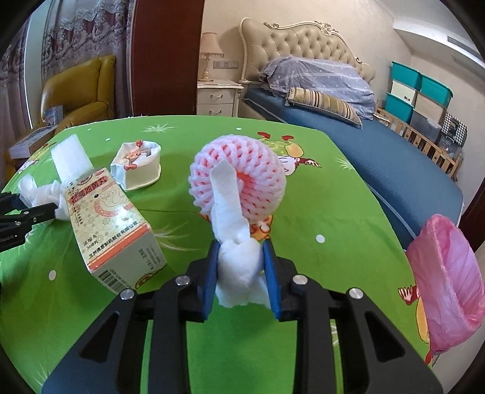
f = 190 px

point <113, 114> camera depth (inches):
50.0
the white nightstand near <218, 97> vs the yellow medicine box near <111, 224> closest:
yellow medicine box
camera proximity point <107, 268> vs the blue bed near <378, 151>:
point <107, 268>
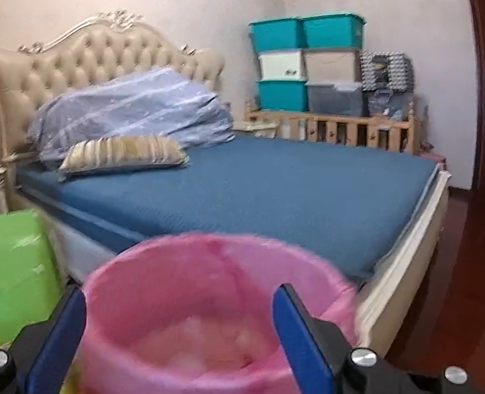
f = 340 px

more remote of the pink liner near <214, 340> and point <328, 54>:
point <328, 54>
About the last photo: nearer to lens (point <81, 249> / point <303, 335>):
point <303, 335>
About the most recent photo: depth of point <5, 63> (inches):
61.7
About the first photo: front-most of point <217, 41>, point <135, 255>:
point <135, 255>
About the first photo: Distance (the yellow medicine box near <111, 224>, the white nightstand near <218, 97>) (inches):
63.1
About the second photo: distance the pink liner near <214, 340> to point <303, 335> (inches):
14.0
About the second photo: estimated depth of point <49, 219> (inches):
54.8
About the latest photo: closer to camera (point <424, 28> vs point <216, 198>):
point <216, 198>
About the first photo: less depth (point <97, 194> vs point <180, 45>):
point <97, 194>
